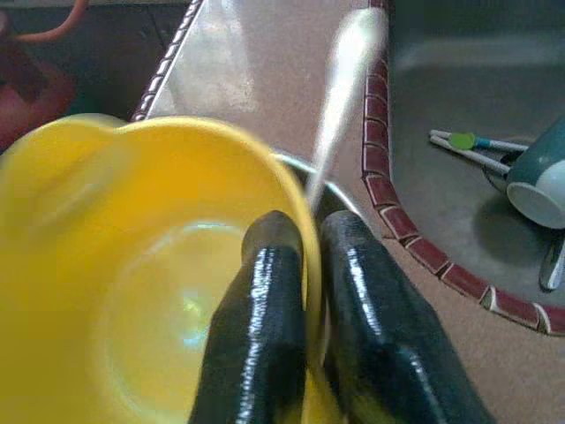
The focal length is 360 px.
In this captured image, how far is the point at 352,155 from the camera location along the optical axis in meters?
0.20

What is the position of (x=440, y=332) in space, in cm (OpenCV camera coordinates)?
(2.7, 2.2, 6.1)

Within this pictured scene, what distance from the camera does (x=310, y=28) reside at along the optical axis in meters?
0.27

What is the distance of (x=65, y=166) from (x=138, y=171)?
0.03 m

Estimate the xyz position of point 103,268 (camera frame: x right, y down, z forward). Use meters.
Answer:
(-0.082, 0.029, 0.161)

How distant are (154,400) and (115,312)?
42 mm

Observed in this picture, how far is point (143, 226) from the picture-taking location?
163mm

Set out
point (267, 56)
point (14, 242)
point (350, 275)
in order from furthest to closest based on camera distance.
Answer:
point (267, 56) → point (14, 242) → point (350, 275)

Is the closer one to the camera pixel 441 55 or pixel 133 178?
pixel 133 178

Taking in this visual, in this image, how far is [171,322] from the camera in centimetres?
15.3

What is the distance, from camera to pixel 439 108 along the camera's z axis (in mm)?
416

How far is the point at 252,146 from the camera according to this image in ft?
0.36

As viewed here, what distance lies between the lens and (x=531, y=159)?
1.011 feet

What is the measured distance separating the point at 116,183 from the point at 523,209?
1.086 ft

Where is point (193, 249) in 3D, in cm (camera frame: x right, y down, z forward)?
(-4.1, 2.0, 16.1)

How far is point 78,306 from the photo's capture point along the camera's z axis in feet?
0.51

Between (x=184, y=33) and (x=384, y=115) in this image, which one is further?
(x=184, y=33)

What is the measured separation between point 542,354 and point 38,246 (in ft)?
0.68

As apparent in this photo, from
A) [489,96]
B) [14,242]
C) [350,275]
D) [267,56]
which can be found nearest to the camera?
[350,275]

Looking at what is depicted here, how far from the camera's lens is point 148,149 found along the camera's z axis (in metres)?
0.14

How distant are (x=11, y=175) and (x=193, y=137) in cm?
7.2

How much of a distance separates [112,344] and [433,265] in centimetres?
14.7

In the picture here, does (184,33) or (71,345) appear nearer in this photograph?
(71,345)
